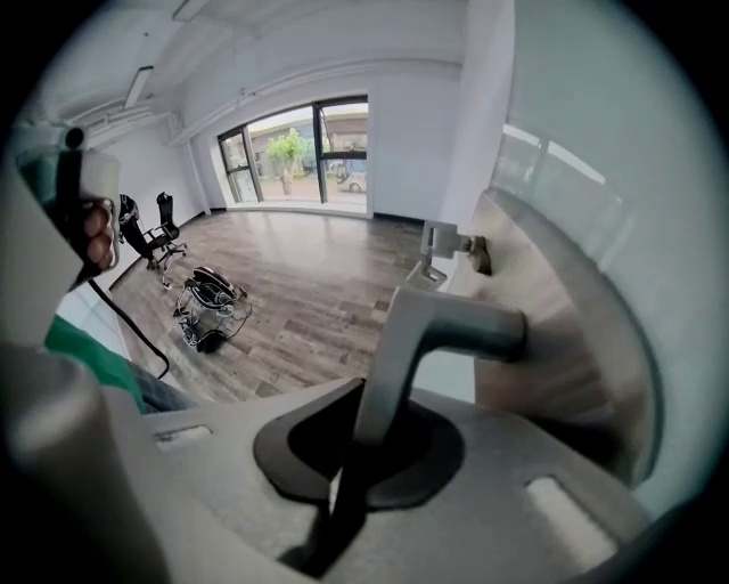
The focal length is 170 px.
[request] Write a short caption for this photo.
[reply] A gripper reaches around a metal door handle in a nearly empty room.
[request] Pixel (234, 298) vs the door handle near (455, 326): is the first one farther from the camera?
[reply] yep
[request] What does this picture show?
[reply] It shows a fisheye view of a metal gripper at a lever handle on a glass door, with a mostly bare room behind it.
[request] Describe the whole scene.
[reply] In the foreground, a grey metal gripper with a black pad is at a lever handle mounted on a glass door. Behind it is a bright room with white walls, a wood-look floor, black office chairs and a bundle of cables and equipment on the floor. A large dark-framed window at the back looks out on a green tree and a vehicle, and part of a person's hand is visible on the left.
[request] Is the separation between pixel (325, 327) and the camera under 8.6 ft?
[reply] yep
